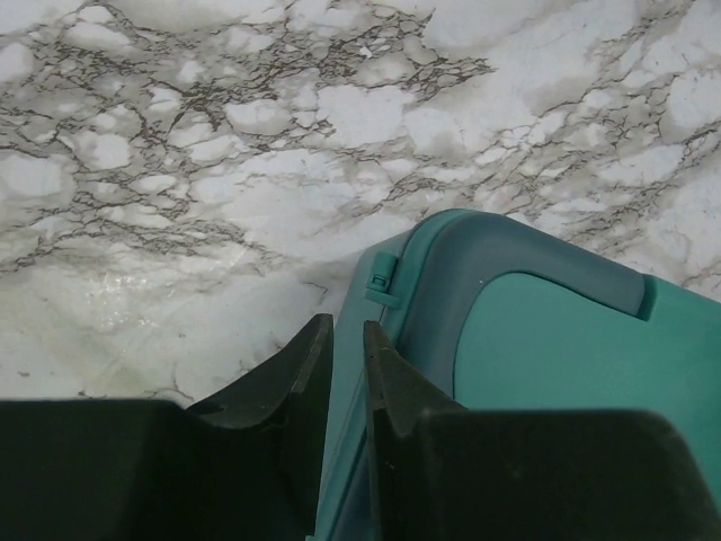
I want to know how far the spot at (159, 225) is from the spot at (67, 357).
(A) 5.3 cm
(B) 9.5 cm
B
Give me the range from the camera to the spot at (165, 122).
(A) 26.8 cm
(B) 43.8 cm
A
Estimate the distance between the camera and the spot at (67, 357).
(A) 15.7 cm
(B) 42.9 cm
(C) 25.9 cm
C
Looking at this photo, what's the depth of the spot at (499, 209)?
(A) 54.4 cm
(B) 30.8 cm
B
